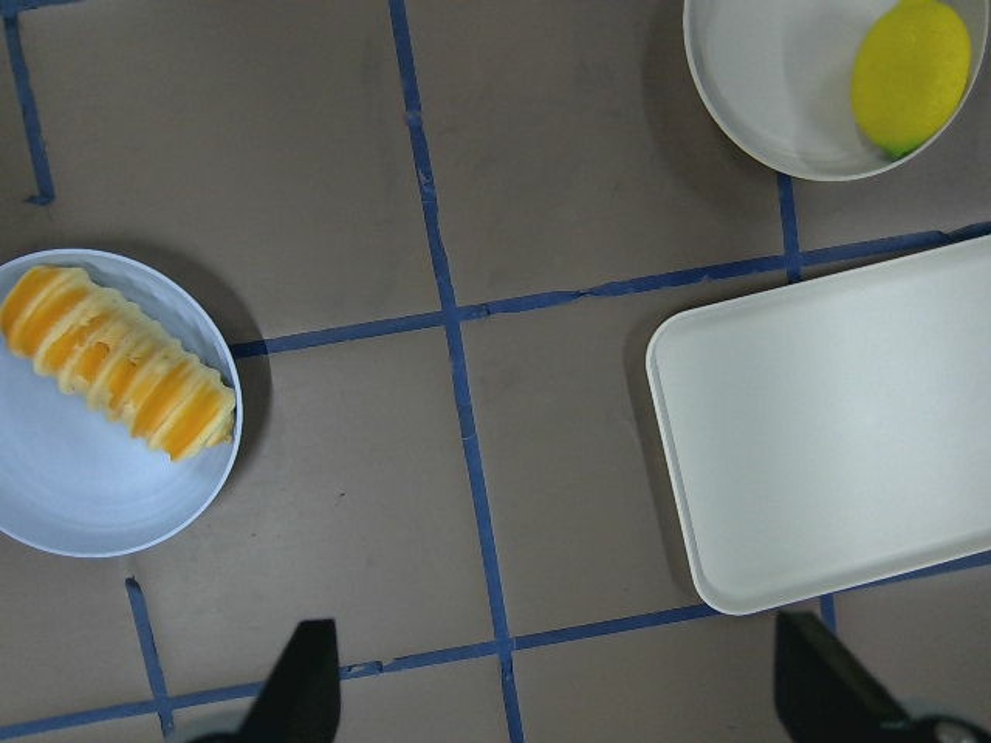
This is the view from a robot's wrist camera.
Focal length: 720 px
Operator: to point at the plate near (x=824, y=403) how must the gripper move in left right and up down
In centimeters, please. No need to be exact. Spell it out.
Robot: Right: twenty-two centimetres and up: zero centimetres.
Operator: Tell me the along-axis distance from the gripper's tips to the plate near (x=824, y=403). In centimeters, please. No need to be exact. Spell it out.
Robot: Thirty-five centimetres.
